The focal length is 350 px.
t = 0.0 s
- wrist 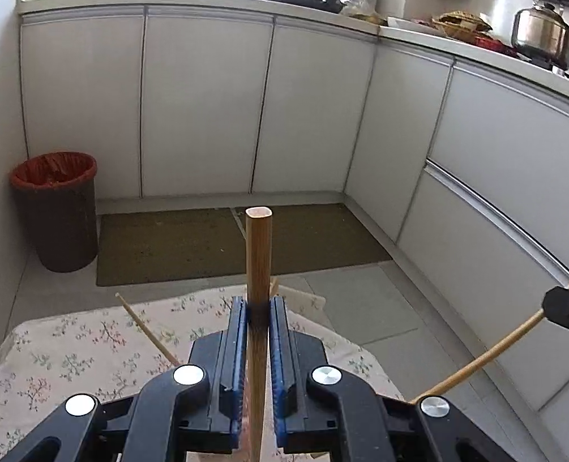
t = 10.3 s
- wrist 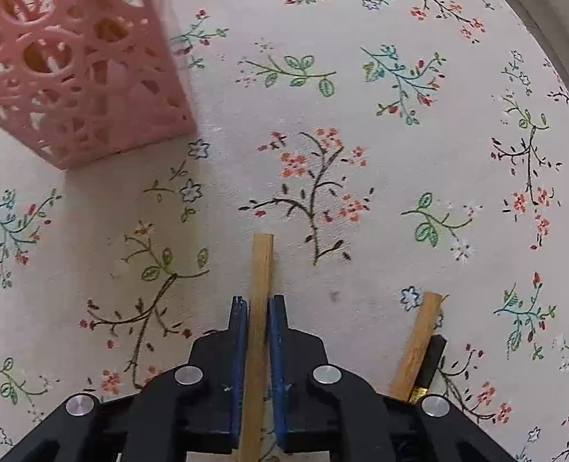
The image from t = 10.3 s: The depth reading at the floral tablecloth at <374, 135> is 5.7 inches.
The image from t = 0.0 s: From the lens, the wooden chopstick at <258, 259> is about 4.2 inches away.
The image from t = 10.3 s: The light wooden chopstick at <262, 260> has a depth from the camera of 5.1 inches.
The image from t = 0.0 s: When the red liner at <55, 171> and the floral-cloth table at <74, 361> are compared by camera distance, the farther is the red liner.
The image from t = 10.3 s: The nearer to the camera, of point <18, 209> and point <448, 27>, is point <18, 209>.
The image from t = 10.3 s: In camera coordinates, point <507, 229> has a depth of 5.5 inches.
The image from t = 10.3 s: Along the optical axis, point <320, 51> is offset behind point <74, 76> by 2.7 inches.
